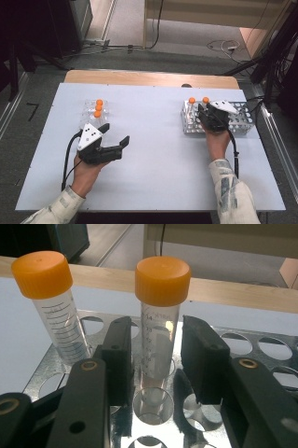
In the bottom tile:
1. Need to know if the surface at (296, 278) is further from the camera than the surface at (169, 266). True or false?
true
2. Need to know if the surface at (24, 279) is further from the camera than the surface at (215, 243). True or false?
false
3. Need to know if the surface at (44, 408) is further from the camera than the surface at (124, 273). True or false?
false
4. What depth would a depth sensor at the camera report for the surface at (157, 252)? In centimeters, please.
143.3 cm
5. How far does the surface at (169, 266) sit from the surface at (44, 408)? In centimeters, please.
6.6 cm
